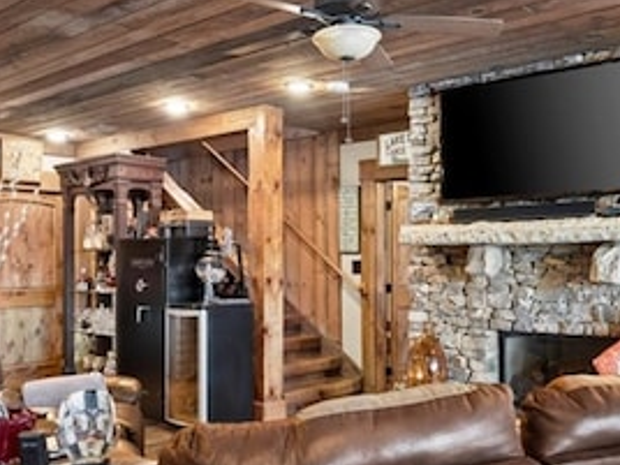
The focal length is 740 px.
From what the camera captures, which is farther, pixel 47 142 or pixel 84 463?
pixel 47 142

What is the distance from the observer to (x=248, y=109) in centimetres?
588

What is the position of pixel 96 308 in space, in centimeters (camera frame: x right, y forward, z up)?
(-195, 701, -72)

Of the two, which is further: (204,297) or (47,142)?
(47,142)

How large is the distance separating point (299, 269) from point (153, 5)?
3838mm

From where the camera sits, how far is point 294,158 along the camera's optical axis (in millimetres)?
7204

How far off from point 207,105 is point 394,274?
7.08ft

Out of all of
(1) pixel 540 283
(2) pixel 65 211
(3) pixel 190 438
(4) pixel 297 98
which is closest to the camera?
(3) pixel 190 438

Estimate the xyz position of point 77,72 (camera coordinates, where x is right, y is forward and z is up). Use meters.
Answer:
(-1.51, 5.07, 1.05)

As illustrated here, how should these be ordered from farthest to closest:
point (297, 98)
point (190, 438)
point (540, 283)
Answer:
point (297, 98)
point (540, 283)
point (190, 438)

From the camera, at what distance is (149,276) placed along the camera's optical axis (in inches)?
239

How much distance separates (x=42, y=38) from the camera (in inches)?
169

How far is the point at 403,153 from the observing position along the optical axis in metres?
6.15

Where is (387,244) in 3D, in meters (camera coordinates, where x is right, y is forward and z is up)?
(0.71, 6.56, -0.11)

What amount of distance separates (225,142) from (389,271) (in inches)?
78.6

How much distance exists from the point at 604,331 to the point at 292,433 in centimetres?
327

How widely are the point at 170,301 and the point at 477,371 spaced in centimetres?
248

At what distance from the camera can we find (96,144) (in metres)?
7.63

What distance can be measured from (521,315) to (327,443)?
3405 millimetres

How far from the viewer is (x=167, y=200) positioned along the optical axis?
281 inches

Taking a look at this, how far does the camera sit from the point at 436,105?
5167 mm

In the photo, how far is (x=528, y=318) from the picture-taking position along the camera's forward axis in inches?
183

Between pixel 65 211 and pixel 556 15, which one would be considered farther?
pixel 65 211
